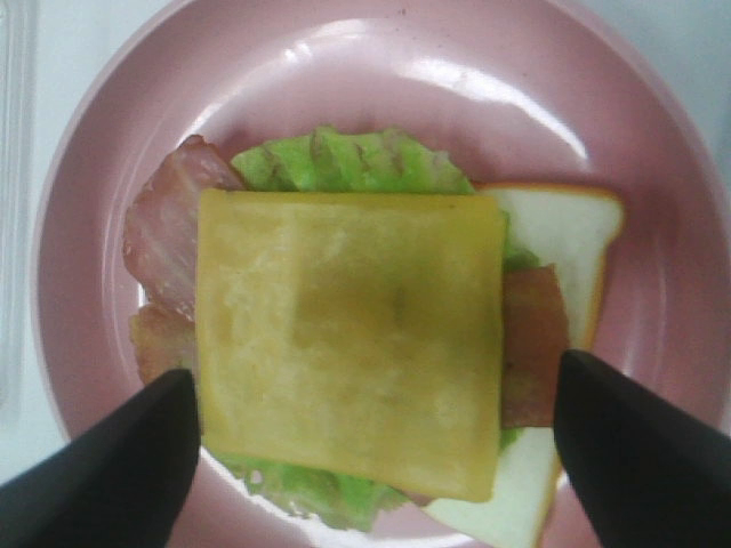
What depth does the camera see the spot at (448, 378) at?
143 millimeters
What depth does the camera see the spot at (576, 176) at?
163 millimeters
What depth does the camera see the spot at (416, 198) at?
146 millimeters
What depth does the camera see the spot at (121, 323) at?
204 millimeters
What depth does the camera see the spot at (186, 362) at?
176 millimeters
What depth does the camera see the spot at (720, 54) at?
159 millimeters
